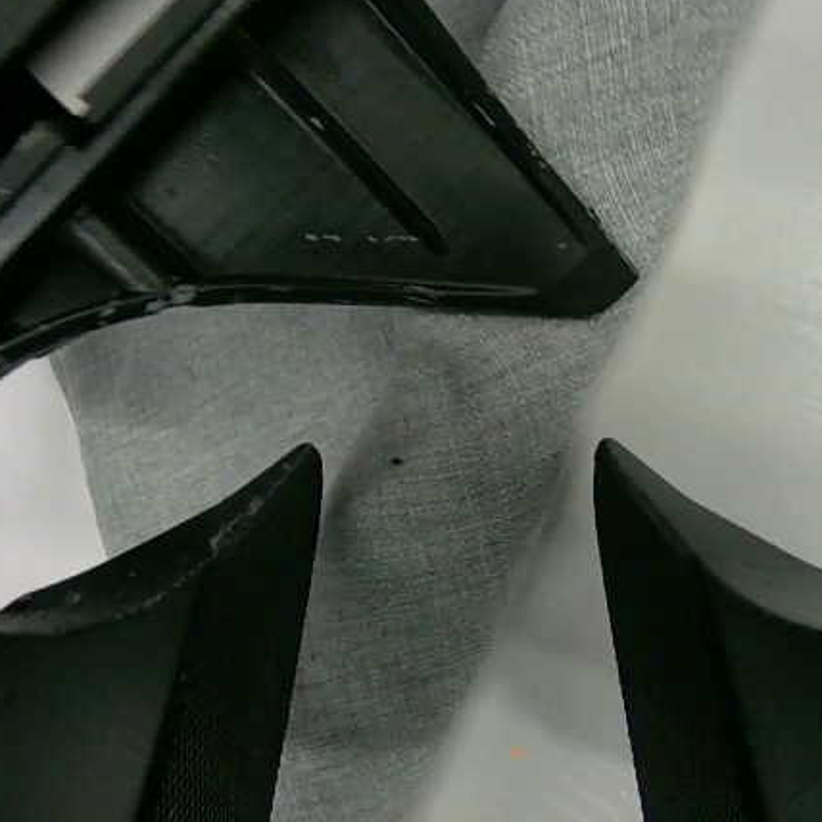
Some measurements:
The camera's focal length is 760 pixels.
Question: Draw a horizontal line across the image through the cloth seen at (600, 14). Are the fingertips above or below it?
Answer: below

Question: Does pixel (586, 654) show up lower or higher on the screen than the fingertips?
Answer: lower

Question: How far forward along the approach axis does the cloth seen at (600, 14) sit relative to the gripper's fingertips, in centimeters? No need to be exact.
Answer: 7 cm

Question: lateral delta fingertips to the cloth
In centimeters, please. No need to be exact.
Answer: right 3 cm

